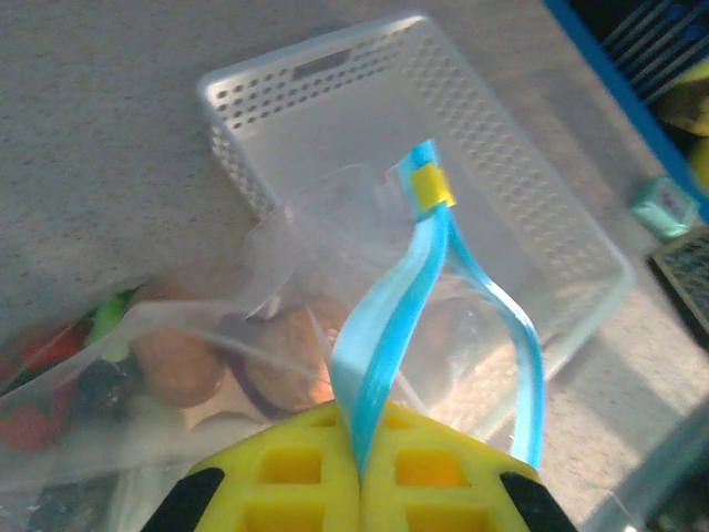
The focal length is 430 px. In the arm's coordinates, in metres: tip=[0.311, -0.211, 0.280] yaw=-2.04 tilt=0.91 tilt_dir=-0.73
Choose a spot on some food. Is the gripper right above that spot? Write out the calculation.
Food: pixel (183, 370)
Where the gripper would land: (252, 437)
Error right in the picture ≈ -0.055 m
Error up in the picture ≈ 0.044 m
Picture right, in the arm's axes = (cos(yaw), sin(yaw)) = (cos(-2.04), sin(-2.04)) = (-0.452, -0.892)
Picture up, in the arm's axes = (-sin(yaw), cos(yaw)) = (0.892, -0.452)
Move = error right × picture right + error up × picture up = -0.055 × (-0.452, -0.892) + 0.044 × (0.892, -0.452) = (0.064, 0.029) m
Goal = tip + move = (0.311, -0.211) + (0.064, 0.029) = (0.375, -0.182) m
Distance to move = √(0.064² + 0.029²) = 0.070 m
Lined up (within 0.02 m)? 0.070 ≥ 0.02, so no
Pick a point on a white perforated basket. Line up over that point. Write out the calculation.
White perforated basket: pixel (348, 96)
Where the gripper would land: (252, 437)
Error right in the picture ≈ 0.066 m
Error up in the picture ≈ 0.338 m
Picture right, in the arm's axes = (cos(yaw), sin(yaw)) = (cos(-2.04), sin(-2.04)) = (-0.452, -0.892)
Picture up, in the arm's axes = (-sin(yaw), cos(yaw)) = (0.892, -0.452)
Move = error right × picture right + error up × picture up = 0.066 × (-0.452, -0.892) + 0.338 × (0.892, -0.452) = (0.272, -0.212) m
Goal = tip + move = (0.311, -0.211) + (0.272, -0.212) = (0.583, -0.423) m
Distance to move = √(0.272² + (-0.212)²) = 0.345 m
Lined up to begin with (within 0.02 m)? 0.345 ≥ 0.02, so no
